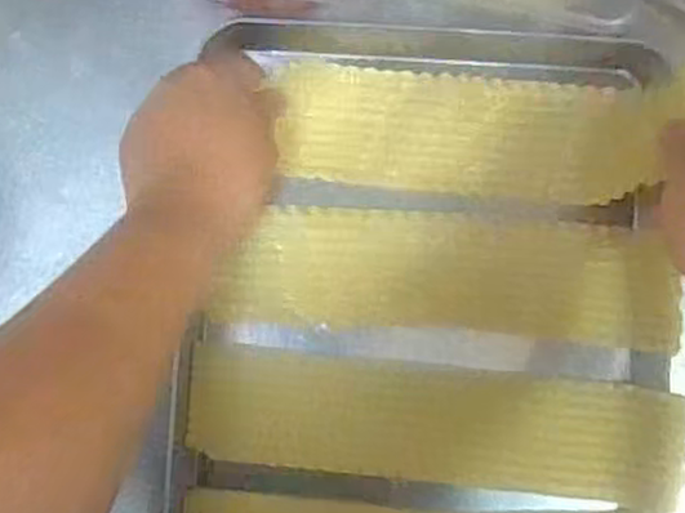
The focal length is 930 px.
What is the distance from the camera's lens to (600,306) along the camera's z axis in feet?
2.012

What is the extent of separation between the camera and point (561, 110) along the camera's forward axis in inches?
23.81

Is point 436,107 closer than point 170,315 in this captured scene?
No

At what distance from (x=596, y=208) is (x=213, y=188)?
0.847 ft

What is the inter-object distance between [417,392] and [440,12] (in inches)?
9.68

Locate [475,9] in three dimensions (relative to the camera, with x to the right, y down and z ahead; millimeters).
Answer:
(83, -156, 590)

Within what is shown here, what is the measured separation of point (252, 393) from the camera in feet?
1.963

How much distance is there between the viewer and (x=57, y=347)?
14.41 inches

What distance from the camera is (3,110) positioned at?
60.5 centimetres

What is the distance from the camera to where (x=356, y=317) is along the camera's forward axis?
2.009 feet

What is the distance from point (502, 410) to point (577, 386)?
0.164ft

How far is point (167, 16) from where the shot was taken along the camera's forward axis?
2.009 ft

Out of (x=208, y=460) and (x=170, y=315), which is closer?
(x=170, y=315)

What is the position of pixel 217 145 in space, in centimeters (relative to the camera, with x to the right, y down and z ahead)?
(-6.8, -6.0, 49.9)

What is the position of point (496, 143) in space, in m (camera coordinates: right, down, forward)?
(0.099, -0.073, 0.609)

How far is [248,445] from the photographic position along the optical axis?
0.597 metres

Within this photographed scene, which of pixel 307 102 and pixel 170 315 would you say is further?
pixel 307 102

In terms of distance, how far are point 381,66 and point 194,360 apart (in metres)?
0.227

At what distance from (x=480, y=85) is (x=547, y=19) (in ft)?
0.188

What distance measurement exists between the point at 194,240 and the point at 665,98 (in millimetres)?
314

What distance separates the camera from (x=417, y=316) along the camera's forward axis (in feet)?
2.021
